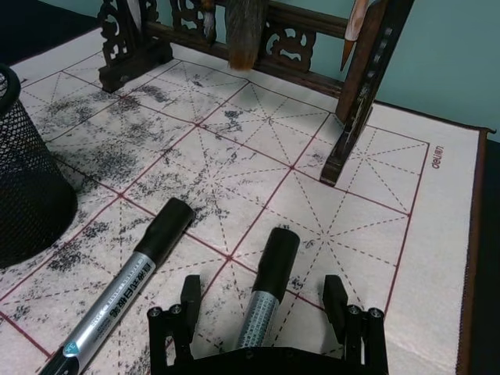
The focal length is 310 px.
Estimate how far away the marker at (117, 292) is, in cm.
18.2
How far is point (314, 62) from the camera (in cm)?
35.6
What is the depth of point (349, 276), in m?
0.20
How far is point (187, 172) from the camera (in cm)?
26.1
